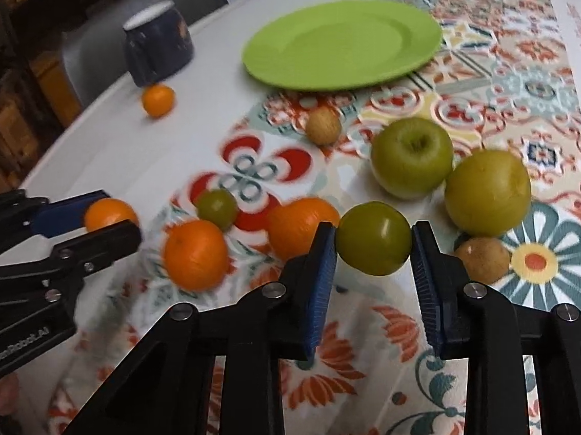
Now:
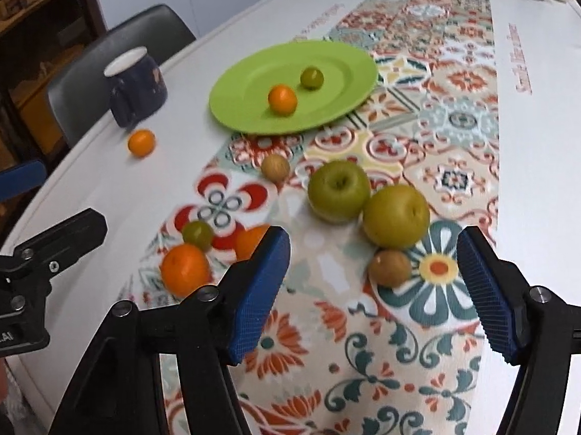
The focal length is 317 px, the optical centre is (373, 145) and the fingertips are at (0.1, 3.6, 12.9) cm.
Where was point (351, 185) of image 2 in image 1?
[433, 147]
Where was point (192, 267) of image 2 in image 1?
[204, 251]
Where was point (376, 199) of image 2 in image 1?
[466, 167]
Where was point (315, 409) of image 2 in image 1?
out of view
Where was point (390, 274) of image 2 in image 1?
[488, 267]
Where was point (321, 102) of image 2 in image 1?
[378, 60]
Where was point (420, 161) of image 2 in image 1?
[501, 131]
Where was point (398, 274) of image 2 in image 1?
[496, 269]
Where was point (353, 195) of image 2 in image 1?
[435, 160]
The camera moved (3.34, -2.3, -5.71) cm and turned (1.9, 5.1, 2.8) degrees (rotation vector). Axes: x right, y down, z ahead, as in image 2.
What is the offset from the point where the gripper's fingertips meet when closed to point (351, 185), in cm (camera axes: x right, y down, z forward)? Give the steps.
In image 1: (433, 147)
Lens distortion: small
With the camera's turn undone = (433, 147) rotated by (-1.9, -5.1, -2.8) degrees = (404, 155)
Shift in x = 404 - 351 = 53 px
Pixels from centre = 404 - 373 = 31 px
Depth = (focal length * move right - pixels from centre * move ahead) / shift = (317 * 3.34 - 31 * (-5.71)) / 53 = (1058.78 - (-177.01)) / 53 = 1235.79 / 53 = 23.3 cm
Right of the camera = (x - centre x) * depth / focal length = (351 - 373) * 23.3 / 317 = -1.6 cm
Down from the camera = (y - centre y) * depth / focal length = (185 - 145) * 23.3 / 317 = 2.9 cm
Offset = (right, down, depth) - fingertips = (-1.6, 2.9, 23.3) - (0.1, 3.6, 12.9) = (-1.7, -0.7, 10.4) cm
Between the fingers? no
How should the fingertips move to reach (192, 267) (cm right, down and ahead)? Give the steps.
In image 1: (204, 251)
Lens distortion: too large to triangulate
Estimated depth ≈ 18.7 cm
Right of the camera ≈ -13.0 cm
Down from the camera ≈ 8.7 cm
Offset = (right, down, depth) - fingertips = (-13.0, 8.7, 18.7) - (0.1, 3.6, 12.9) = (-13.1, 5.1, 5.8) cm
Between the fingers? no
